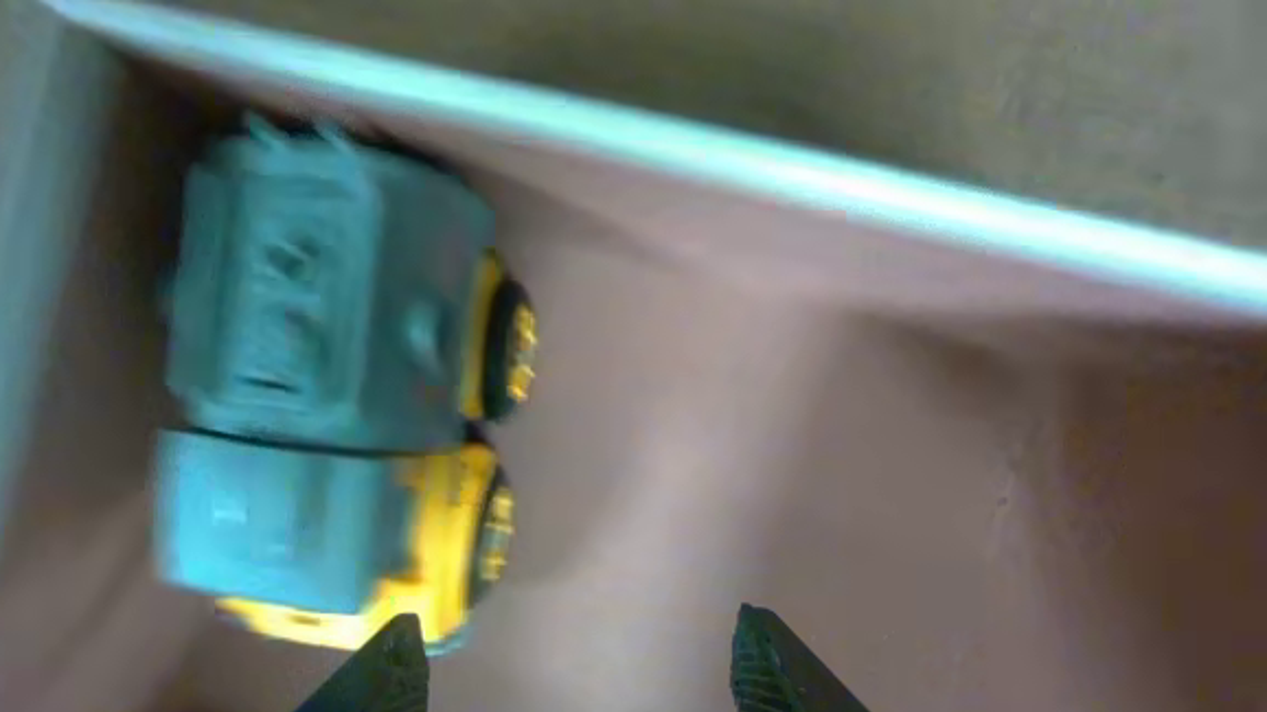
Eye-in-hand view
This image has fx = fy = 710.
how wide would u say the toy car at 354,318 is 63 mm
